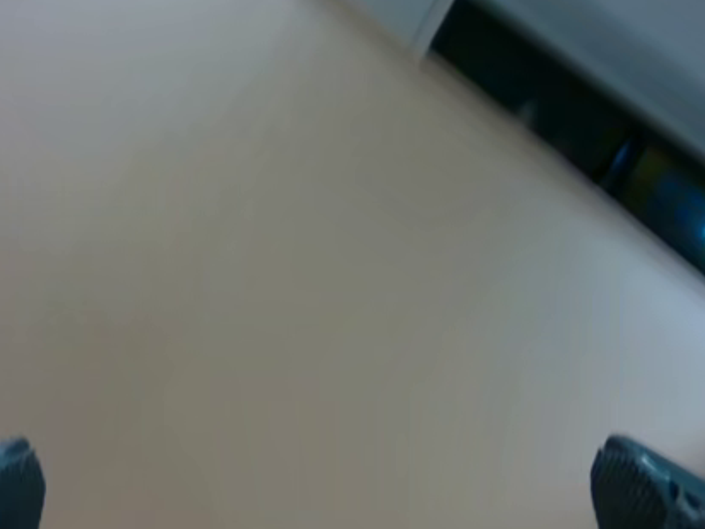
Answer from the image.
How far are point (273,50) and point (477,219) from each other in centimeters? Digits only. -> 33.7
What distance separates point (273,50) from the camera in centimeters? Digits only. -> 66.4
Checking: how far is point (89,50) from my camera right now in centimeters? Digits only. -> 60.2
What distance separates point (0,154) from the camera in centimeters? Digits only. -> 57.5
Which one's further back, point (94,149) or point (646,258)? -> point (646,258)
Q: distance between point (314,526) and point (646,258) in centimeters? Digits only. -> 60.4
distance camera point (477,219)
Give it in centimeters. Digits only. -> 74.9
